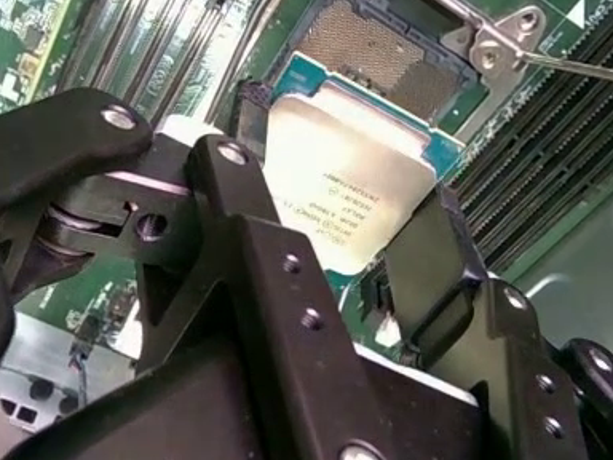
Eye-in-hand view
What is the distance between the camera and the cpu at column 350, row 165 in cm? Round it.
about 15 centimetres
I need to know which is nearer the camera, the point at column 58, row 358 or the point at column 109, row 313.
the point at column 109, row 313
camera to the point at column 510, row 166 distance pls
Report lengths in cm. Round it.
about 20 centimetres
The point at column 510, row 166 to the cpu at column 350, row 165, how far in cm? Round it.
about 8 centimetres
